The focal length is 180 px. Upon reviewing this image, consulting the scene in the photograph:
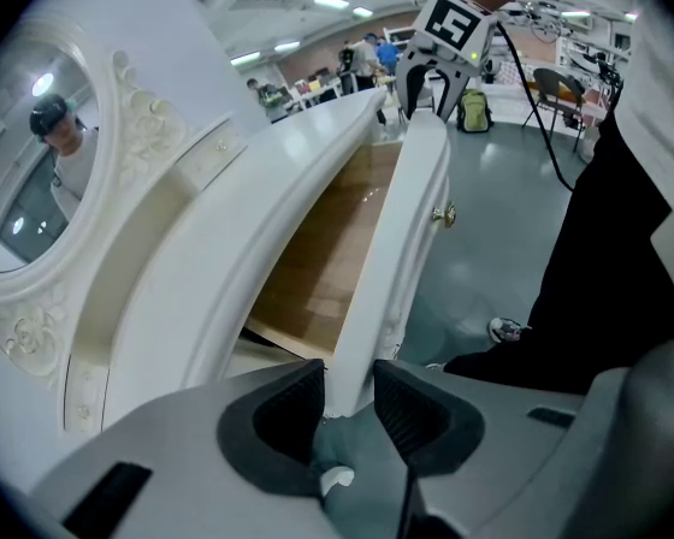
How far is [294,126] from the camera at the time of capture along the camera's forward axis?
0.28 m

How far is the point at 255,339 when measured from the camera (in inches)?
6.74

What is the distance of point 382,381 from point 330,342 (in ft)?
0.41

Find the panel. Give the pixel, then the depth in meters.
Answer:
(411, 206), 0.125 meters

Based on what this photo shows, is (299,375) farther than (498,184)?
No

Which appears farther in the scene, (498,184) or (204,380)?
(498,184)

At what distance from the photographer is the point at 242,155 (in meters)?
0.32

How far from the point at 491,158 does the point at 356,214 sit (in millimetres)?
1624

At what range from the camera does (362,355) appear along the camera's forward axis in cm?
9.7

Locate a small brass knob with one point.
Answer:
(445, 215)

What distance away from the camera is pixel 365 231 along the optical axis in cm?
27.1

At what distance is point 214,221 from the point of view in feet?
0.58

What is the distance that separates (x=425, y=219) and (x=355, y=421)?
32.91 inches

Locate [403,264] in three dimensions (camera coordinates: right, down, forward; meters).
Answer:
(0.044, -0.004, 0.115)

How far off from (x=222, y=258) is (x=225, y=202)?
10.9 centimetres

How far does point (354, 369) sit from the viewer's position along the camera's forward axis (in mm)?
95

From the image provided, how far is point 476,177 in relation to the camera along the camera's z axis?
1.02 metres

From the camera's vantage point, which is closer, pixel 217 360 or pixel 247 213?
pixel 217 360

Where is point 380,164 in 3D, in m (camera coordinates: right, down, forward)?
(0.071, -0.176, 0.273)
